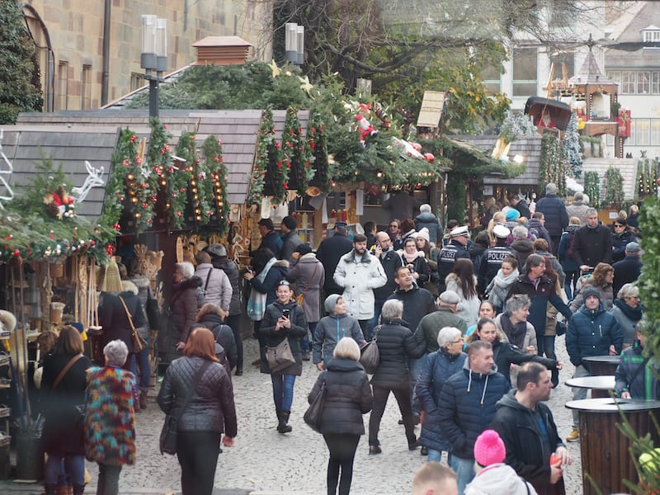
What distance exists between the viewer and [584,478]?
291 inches

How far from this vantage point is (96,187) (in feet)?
34.9

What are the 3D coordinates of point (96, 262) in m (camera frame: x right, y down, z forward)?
(-2.14, 0.14, 10.88)

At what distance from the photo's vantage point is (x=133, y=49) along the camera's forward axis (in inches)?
1073

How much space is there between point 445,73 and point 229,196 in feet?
66.6

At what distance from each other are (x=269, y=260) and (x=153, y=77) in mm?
2805

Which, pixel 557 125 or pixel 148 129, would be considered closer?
pixel 148 129

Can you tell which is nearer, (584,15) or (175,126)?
(175,126)

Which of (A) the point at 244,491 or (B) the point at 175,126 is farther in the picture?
(B) the point at 175,126

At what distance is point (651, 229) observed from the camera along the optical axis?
5.74 meters

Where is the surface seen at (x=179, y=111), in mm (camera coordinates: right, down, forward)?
(-2168, -1954, 17062)

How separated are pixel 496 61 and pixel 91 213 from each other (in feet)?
83.4

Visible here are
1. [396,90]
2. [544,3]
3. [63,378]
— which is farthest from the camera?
[396,90]

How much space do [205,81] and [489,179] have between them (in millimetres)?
12211

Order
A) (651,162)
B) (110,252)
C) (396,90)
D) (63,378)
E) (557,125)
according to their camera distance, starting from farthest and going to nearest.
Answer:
1. (651,162)
2. (557,125)
3. (396,90)
4. (110,252)
5. (63,378)

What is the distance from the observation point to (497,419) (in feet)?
23.1

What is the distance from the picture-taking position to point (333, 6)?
2758cm

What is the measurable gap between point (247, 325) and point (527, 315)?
21.3 ft

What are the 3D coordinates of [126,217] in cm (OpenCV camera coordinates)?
(-209, -31, 1216)

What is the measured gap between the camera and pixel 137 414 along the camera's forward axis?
12164mm

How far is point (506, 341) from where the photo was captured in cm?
990

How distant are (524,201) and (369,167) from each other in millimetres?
8425

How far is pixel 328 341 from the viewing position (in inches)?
439
